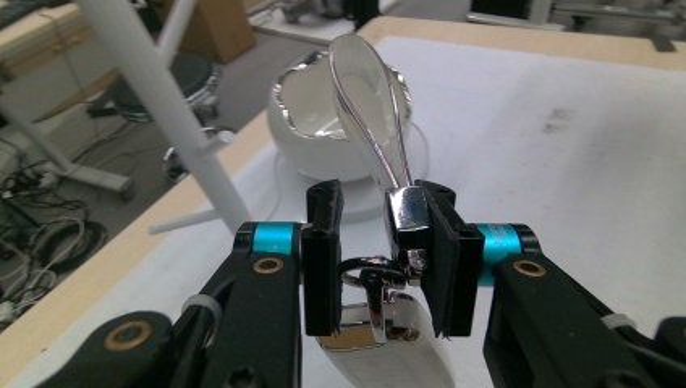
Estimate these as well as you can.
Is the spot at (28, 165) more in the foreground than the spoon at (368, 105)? No.
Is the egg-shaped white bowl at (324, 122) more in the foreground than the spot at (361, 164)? No.
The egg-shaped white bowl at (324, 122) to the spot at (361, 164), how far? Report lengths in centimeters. I get 8.8cm.
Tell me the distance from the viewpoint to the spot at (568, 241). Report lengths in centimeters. Somewhere near 28.9cm.
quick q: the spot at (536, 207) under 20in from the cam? Yes.
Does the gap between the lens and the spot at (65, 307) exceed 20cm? Yes.
